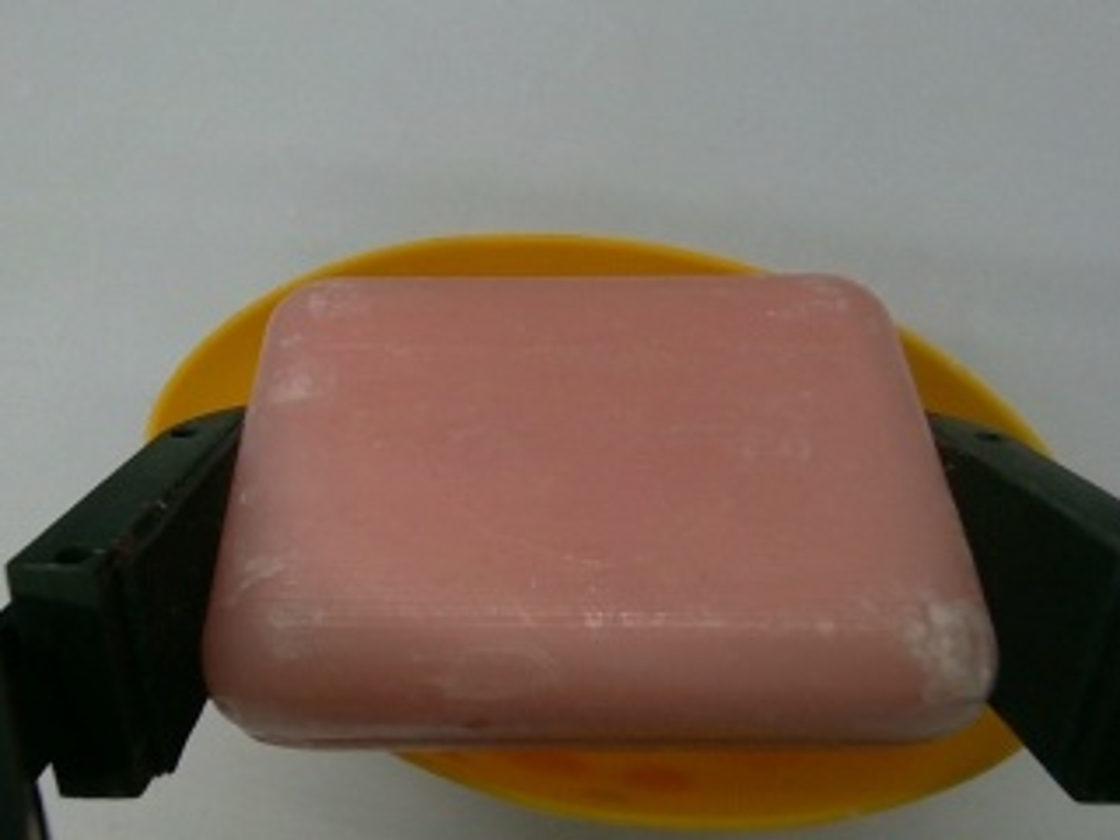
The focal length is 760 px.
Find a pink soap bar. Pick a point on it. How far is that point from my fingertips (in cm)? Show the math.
Where the fingertips would meet: pixel (569, 478), depth: about 11.2 cm
Pink soap bar: pixel (596, 533), depth: about 7.2 cm
Forward = object depth - fingertip depth = 7.2 - 11.2 = -4.0 cm
Right of the fingertips: about -0.1 cm
Down from the fingertips: about 0.2 cm
Distance = sqrt(forward^2 + right^2 + down^2) = sqrt((-4.0)^2 + (-0.1)^2 + 0.2^2) = 4.0 cm
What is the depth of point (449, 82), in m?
0.195
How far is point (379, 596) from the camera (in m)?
0.069
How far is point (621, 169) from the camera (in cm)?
18.0
